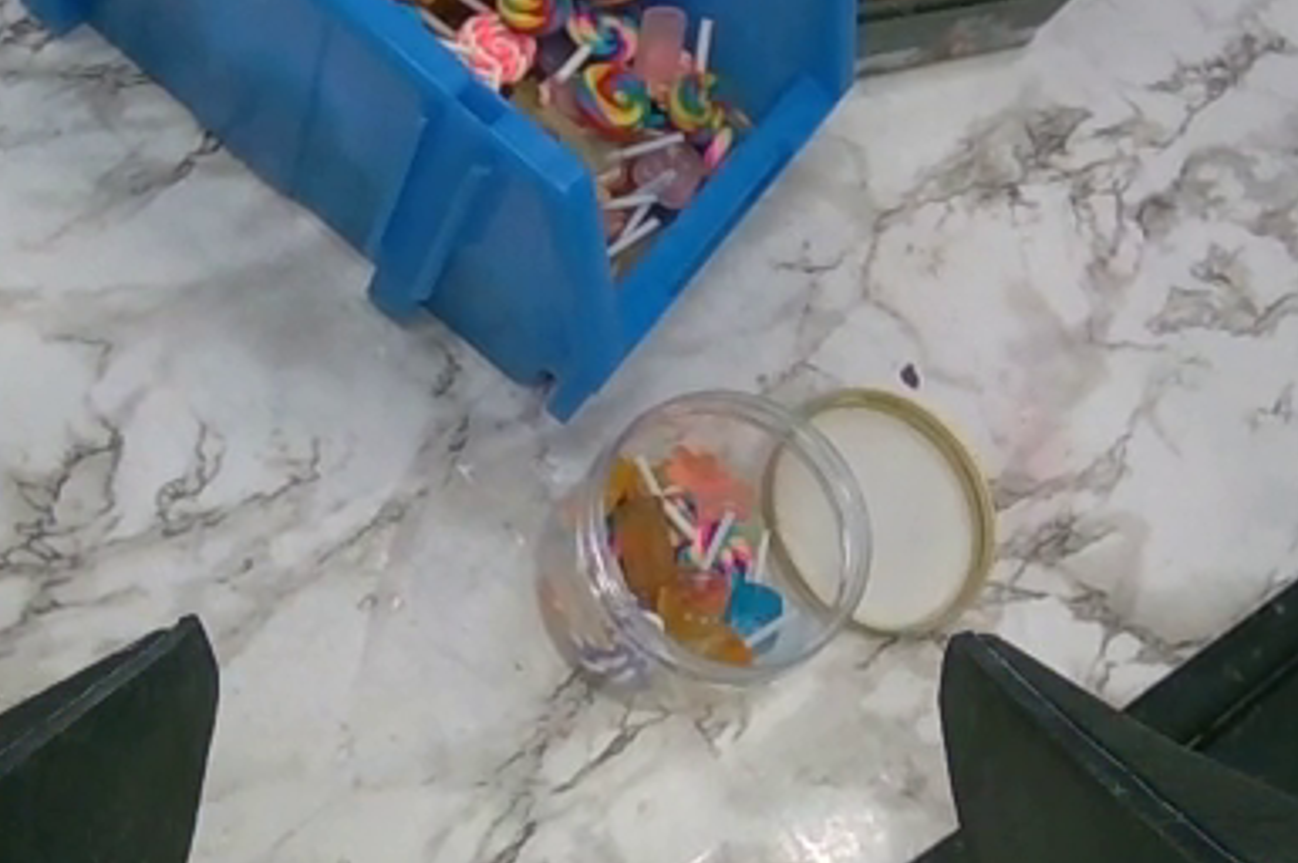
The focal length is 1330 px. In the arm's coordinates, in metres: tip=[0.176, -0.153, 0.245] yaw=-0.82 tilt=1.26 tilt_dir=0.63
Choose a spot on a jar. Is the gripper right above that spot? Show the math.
Jar: pixel (753, 493)
Spot straight below the gripper: (307, 859)
Offset right in the picture ≈ 0.133 m
Offset up in the picture ≈ 0.121 m
Picture right, in the arm's axes = (cos(yaw), sin(yaw)) = (cos(-0.82), sin(-0.82)) = (0.682, -0.731)
Picture up, in the arm's axes = (-sin(yaw), cos(yaw)) = (0.731, 0.682)
Move = offset right × picture right + offset up × picture up = 0.133 × (0.682, -0.731) + 0.121 × (0.731, 0.682) = (0.179, -0.015) m
Goal = tip + move = (0.176, -0.153) + (0.179, -0.015) = (0.355, -0.168) m
Distance to move = √(0.179² + (-0.015)²) = 0.180 m
Lined up (within 0.02 m)? 0.180 ≥ 0.02, so no
